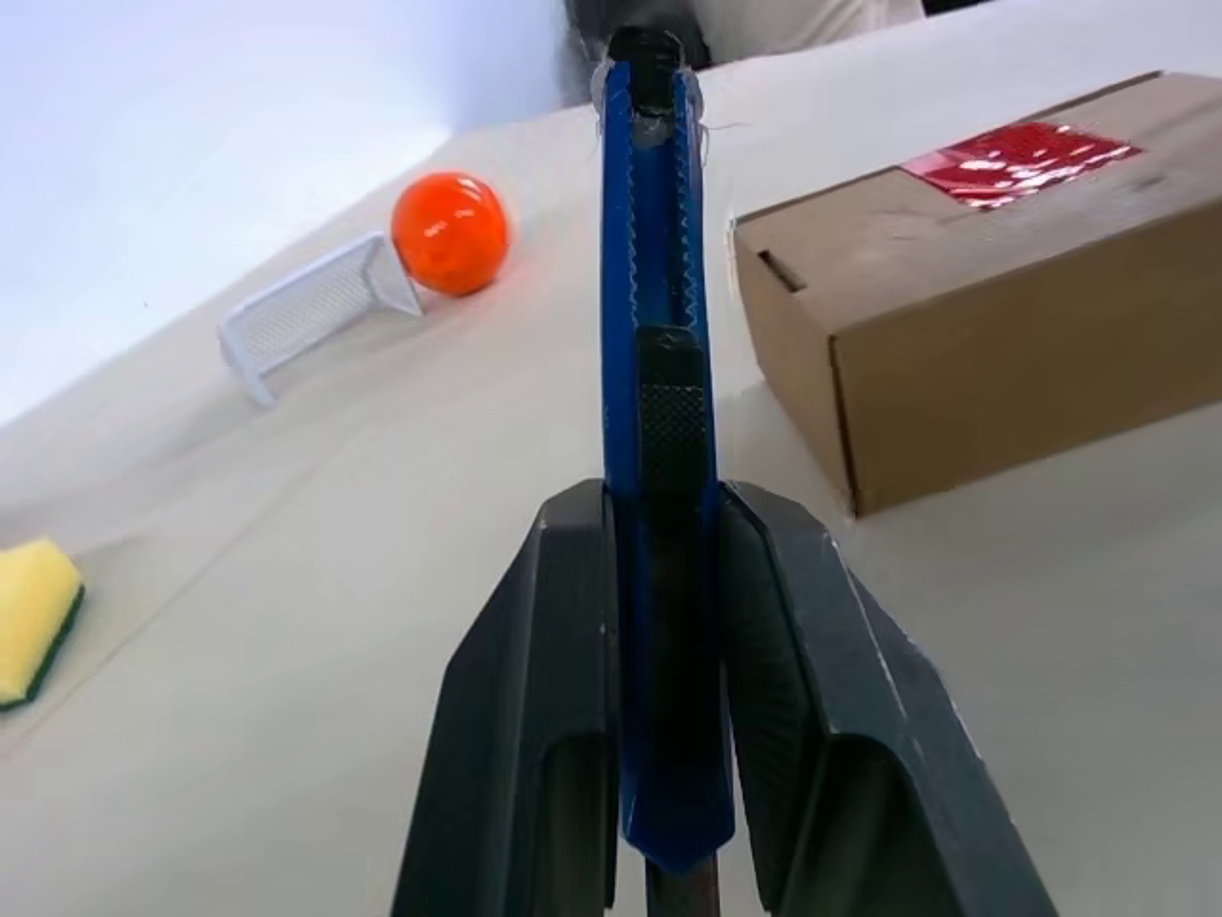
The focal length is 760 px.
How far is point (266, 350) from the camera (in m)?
0.421
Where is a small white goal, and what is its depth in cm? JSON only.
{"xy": [308, 316], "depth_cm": 42.9}
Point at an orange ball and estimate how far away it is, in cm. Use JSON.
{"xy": [451, 232], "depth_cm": 42.4}
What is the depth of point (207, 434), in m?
0.424
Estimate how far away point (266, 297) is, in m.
0.406
